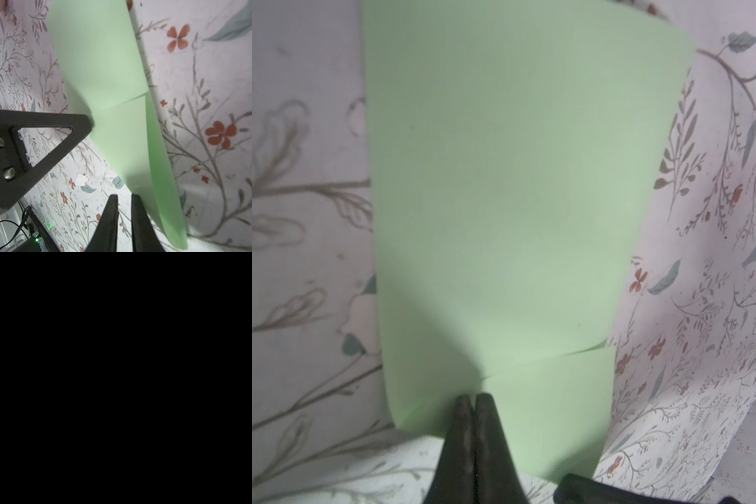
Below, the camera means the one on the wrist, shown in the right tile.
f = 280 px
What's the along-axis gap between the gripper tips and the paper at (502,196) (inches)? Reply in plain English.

Along where the gripper points, the separation between its tips and the paper at (502,196) is 0.5 in.

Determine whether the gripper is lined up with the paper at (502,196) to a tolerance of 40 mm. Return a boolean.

false

